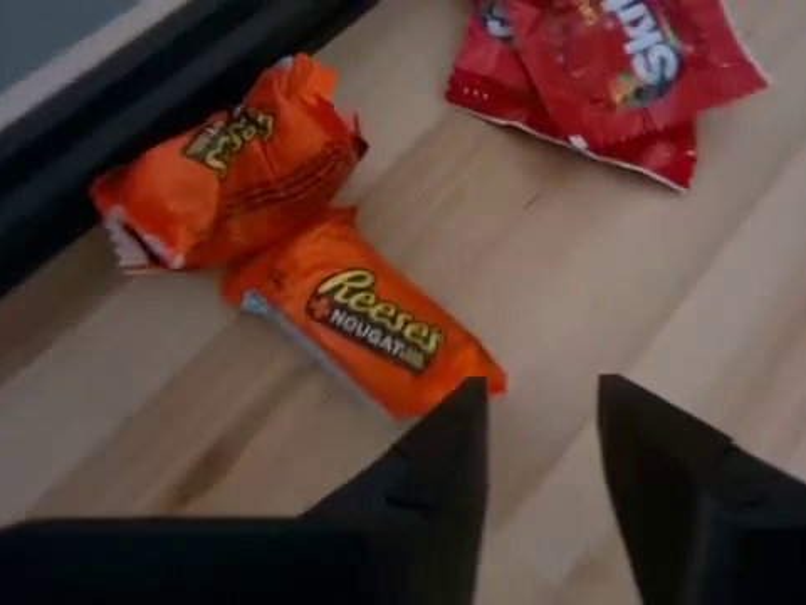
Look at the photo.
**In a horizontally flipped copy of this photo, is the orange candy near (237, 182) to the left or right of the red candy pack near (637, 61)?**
right

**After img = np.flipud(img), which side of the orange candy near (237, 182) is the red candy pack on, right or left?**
right

